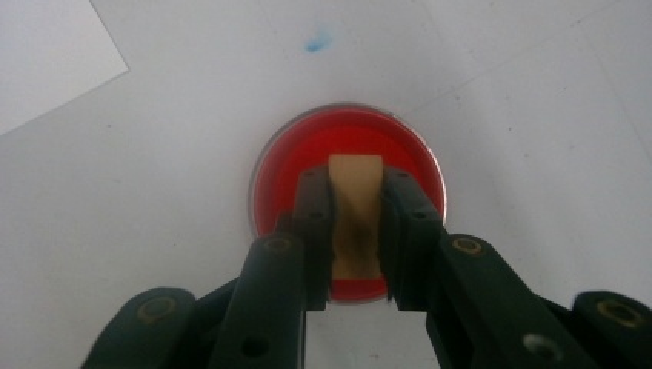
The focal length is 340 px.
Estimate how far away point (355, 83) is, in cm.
14.9
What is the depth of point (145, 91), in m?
0.140
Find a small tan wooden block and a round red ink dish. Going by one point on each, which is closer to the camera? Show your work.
Small tan wooden block: pixel (354, 169), depth ≈ 9.7 cm
Round red ink dish: pixel (339, 128), depth ≈ 13.6 cm
Compare the depths: 9.7 < 13.6
Closer: small tan wooden block
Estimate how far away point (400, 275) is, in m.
0.079
